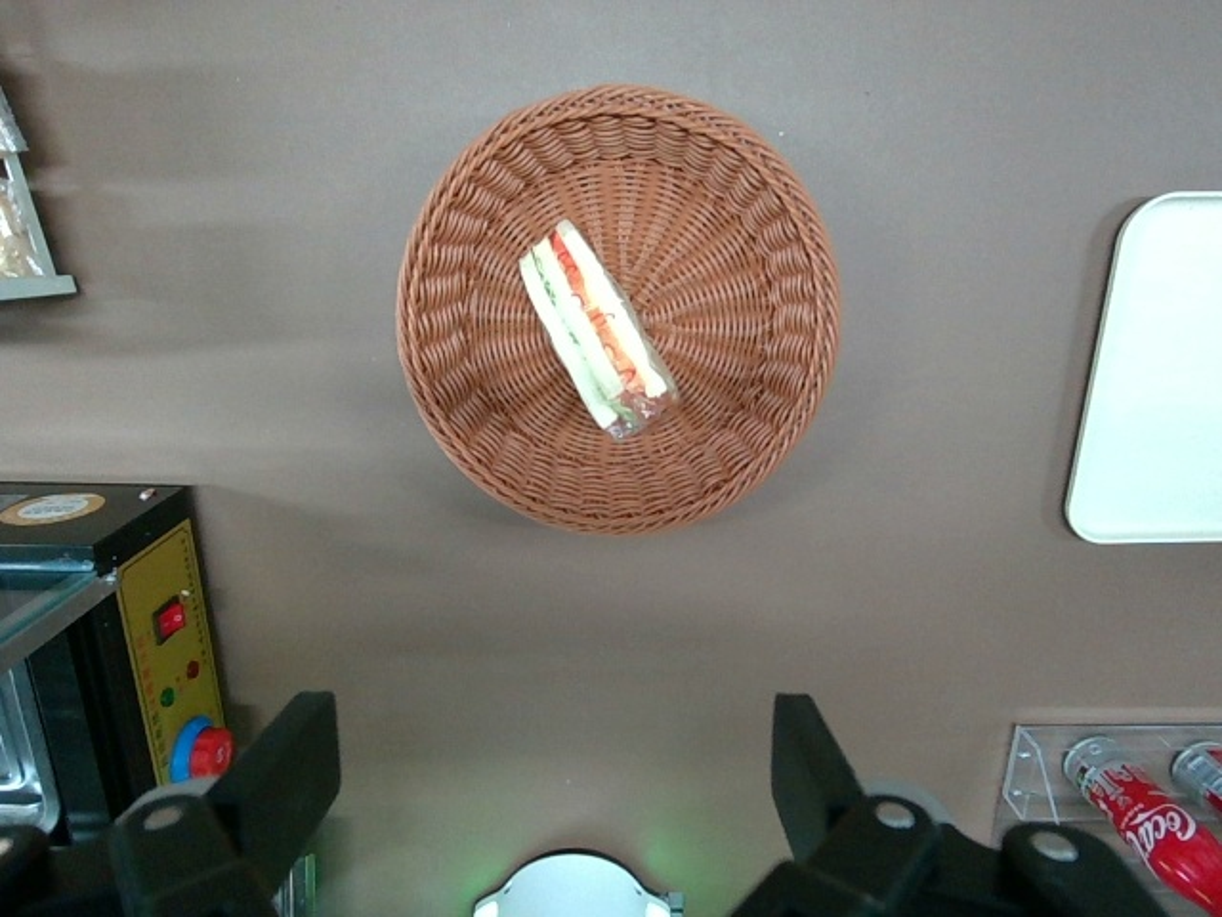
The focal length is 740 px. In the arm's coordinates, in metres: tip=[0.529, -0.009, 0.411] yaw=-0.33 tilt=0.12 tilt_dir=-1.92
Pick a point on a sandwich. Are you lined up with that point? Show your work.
Sandwich: pixel (592, 327)
Spot straight below the gripper: (593, 420)
Error right in the image ≈ 0.000 m
Error up in the image ≈ 0.052 m
Image right, in the arm's axes = (cos(yaw), sin(yaw)) = (cos(-0.33), sin(-0.33)) = (0.946, -0.324)
Image up, in the arm's axes = (-sin(yaw), cos(yaw)) = (0.324, 0.946)
Move = error right × image right + error up × image up = 0.000 × (0.946, -0.324) + 0.052 × (0.324, 0.946) = (0.017, 0.049) m
Target = tip + move = (0.529, -0.009) + (0.017, 0.049) = (0.546, 0.040) m
Distance to move = √(0.017² + 0.049²) = 0.052 m
Lined up (within 0.02 m)? 0.052 ≥ 0.02, so no
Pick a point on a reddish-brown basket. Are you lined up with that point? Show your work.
Reddish-brown basket: pixel (766, 190)
Spot straight below the gripper: (593, 420)
Error right in the image ≈ 0.112 m
Error up in the image ≈ 0.132 m
Image right, in the arm's axes = (cos(yaw), sin(yaw)) = (cos(-0.33), sin(-0.33)) = (0.946, -0.324)
Image up, in the arm's axes = (-sin(yaw), cos(yaw)) = (0.324, 0.946)
Move = error right × image right + error up × image up = 0.112 × (0.946, -0.324) + 0.132 × (0.324, 0.946) = (0.149, 0.089) m
Target = tip + move = (0.529, -0.009) + (0.149, 0.089) = (0.678, 0.080) m
Distance to move = √(0.149² + 0.089²) = 0.174 m
Lined up (within 0.02 m)? 0.174 ≥ 0.02, so no
